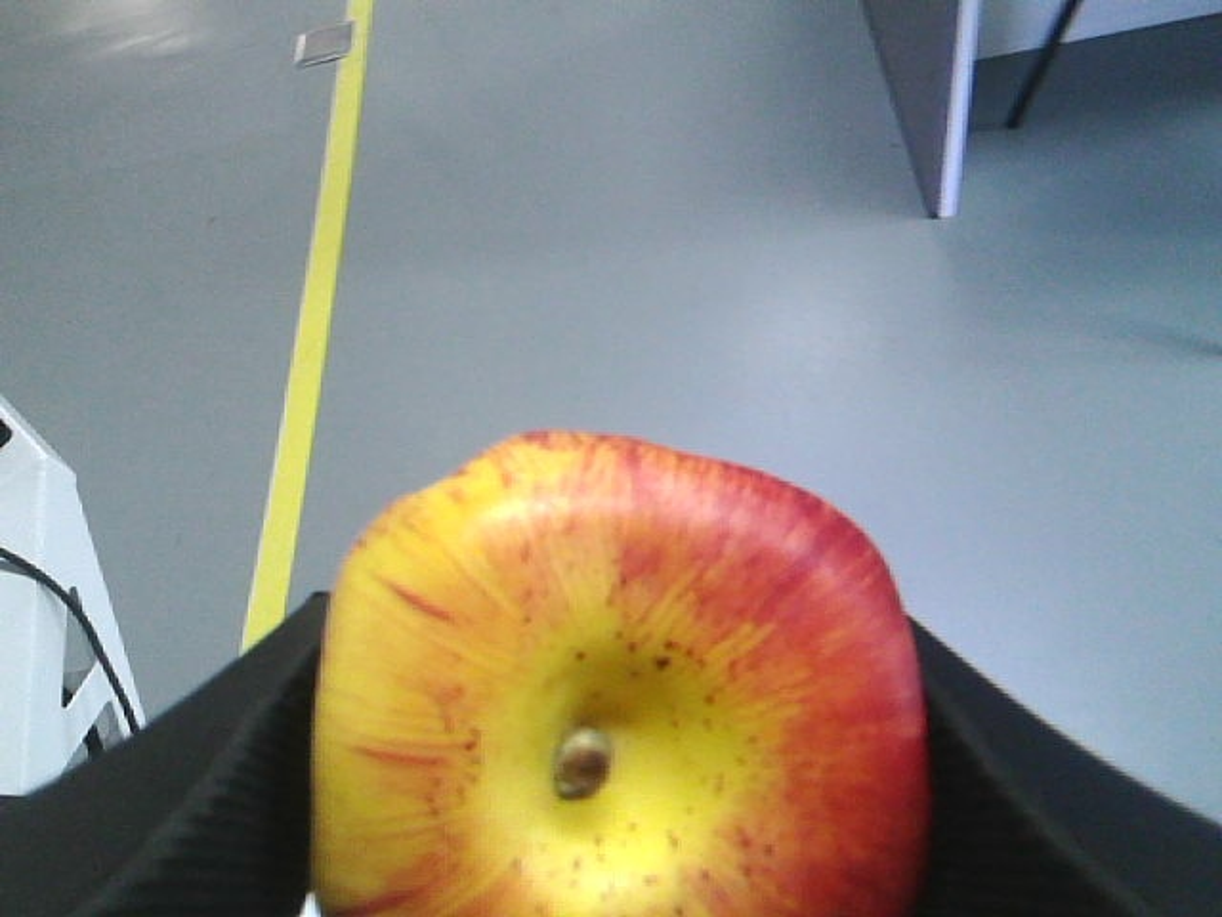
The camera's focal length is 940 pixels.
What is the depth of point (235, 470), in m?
1.474
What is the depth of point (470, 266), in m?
1.594
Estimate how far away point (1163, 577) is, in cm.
110.4
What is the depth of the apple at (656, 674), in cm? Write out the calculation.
Actual span ≈ 6.1 cm
Opposite edges: (319, 674), (919, 674)
Span in the image = 919 - 319 = 600 px
Distance = focal length · actual span / span in the image = 940 · 6.1 / 600 = 9.6 cm
